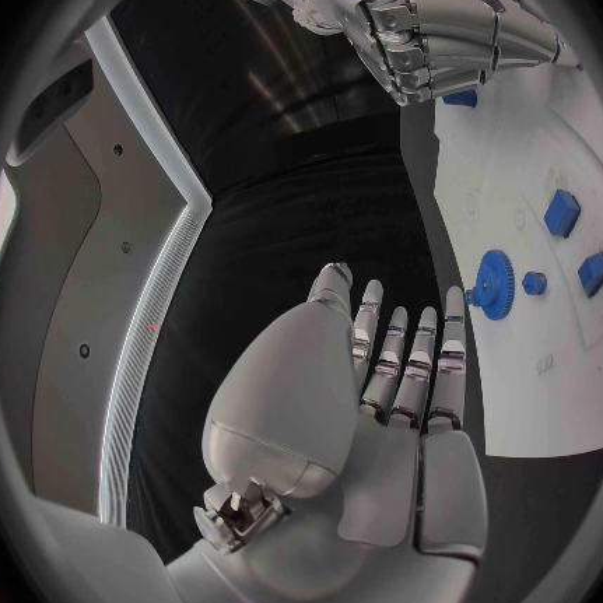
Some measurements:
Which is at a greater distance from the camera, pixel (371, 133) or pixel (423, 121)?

pixel (371, 133)

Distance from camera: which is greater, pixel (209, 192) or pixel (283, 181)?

pixel (209, 192)

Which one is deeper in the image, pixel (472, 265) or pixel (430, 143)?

pixel (430, 143)

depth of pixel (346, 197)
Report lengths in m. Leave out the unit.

0.970

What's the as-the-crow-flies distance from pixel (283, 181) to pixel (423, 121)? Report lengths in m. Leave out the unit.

1.194

